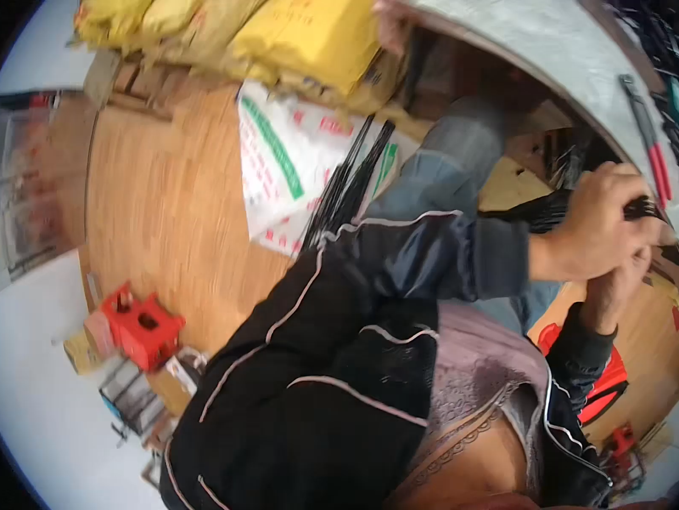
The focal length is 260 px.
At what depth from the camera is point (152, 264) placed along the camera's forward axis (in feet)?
4.811

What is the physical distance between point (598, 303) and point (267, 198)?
1112mm

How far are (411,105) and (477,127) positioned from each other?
0.637 metres

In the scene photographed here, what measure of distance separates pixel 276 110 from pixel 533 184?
3.655ft

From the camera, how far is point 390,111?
87.6 cm

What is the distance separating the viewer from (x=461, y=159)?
0.348m

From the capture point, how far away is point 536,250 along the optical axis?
15.6 centimetres

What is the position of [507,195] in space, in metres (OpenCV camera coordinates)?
(0.664, -0.239, 0.866)

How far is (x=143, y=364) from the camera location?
4.113 ft

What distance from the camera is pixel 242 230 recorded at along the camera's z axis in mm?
1187

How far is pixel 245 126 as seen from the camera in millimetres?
990

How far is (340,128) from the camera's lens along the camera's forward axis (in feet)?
3.032

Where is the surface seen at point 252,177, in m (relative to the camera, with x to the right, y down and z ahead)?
(-0.378, -0.329, 1.054)

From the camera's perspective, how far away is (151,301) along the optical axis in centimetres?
152.5

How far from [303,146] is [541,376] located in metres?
1.028

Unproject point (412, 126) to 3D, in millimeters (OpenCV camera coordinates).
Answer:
(265, -482, 864)

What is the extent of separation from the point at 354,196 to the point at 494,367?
2.847 feet
